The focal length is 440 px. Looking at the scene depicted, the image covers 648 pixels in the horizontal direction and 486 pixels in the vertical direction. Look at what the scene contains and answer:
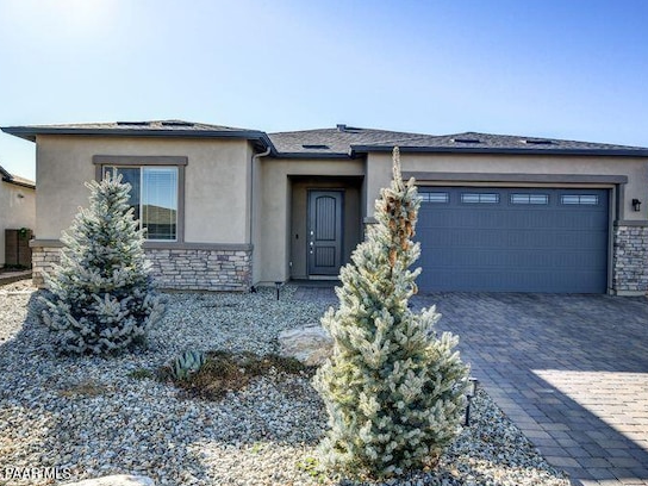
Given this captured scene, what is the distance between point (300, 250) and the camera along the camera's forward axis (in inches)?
481

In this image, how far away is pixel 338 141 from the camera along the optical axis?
12.5m

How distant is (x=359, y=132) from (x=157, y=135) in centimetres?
724

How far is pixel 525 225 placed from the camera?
396 inches

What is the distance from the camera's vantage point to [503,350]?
549 centimetres

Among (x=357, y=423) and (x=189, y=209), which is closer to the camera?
(x=357, y=423)

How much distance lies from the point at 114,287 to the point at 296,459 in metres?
2.89

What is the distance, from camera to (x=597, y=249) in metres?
10.0

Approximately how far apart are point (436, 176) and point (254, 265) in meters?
4.68

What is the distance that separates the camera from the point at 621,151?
9.46 m

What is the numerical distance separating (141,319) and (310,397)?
7.17ft

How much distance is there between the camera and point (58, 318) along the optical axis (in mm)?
4540

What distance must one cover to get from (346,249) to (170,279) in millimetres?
4718

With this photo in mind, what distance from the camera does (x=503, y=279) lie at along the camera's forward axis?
33.3 ft

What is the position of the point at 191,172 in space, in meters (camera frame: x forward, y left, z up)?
(9.34, 2.81, 1.51)

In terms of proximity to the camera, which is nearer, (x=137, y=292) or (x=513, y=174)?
(x=137, y=292)

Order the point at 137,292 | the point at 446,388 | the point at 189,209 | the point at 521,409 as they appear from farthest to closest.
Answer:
the point at 189,209
the point at 137,292
the point at 521,409
the point at 446,388

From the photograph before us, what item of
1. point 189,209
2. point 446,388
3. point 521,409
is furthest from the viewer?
point 189,209

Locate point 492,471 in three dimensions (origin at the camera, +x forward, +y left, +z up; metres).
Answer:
(2.67, -1.04, -1.41)

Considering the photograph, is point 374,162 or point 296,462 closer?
point 296,462

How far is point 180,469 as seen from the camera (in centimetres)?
268

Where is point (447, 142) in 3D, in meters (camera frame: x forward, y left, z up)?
(10.61, -3.03, 2.47)

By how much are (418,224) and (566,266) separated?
11.9 ft
